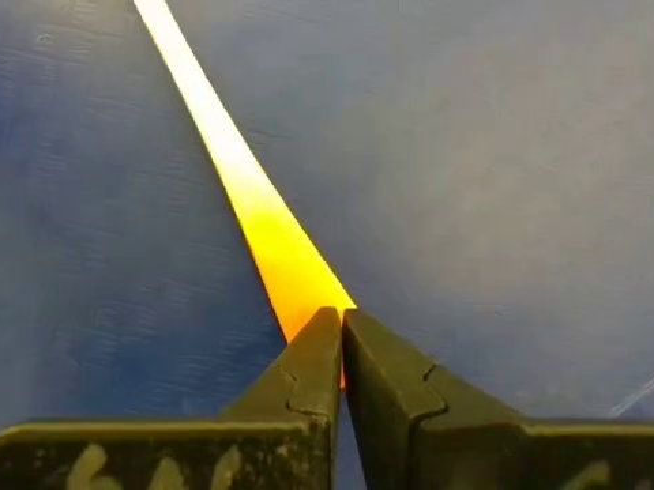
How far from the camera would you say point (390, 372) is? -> From the viewpoint of this photo, point (390, 372) is 2.8 in away.
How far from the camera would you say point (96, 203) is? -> From the viewpoint of this photo, point (96, 203) is 4.8 in away.
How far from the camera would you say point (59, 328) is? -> From the viewpoint of this photo, point (59, 328) is 4.6 in away.
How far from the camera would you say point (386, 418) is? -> From the viewpoint of this photo, point (386, 418) is 2.7 in away.
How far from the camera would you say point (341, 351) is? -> From the viewpoint of this photo, point (341, 351) is 3.4 in away.
